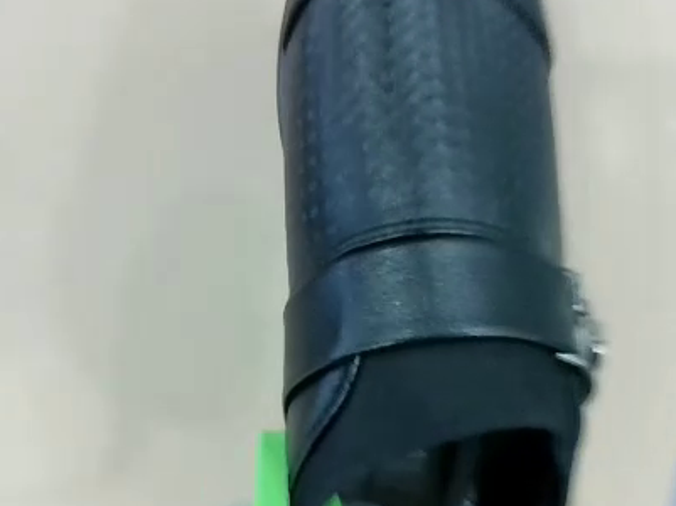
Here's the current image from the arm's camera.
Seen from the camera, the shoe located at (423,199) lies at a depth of 0.12 m.
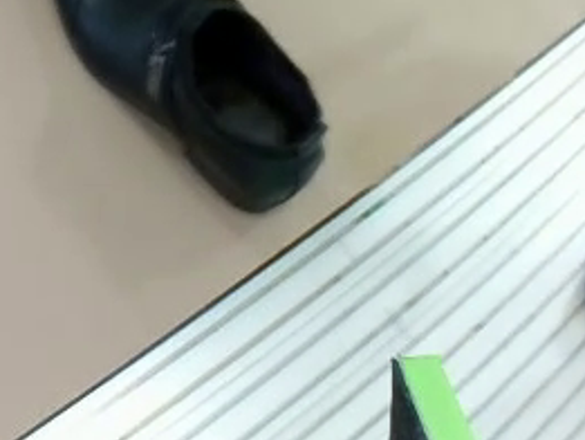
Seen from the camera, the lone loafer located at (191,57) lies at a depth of 0.50 m.
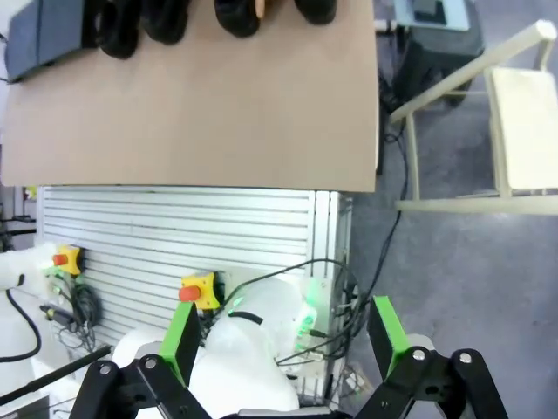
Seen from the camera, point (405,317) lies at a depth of 1.35 m.
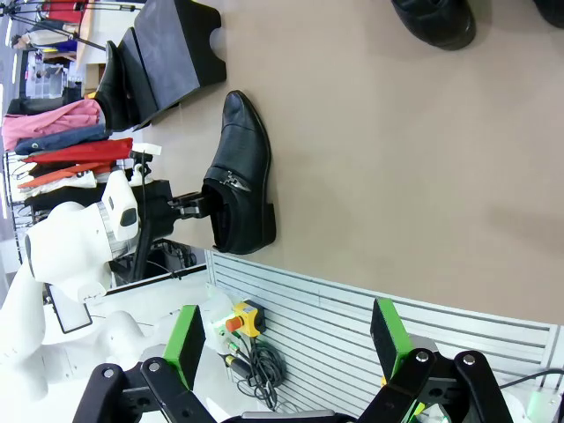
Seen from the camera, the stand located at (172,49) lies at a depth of 0.54 m.
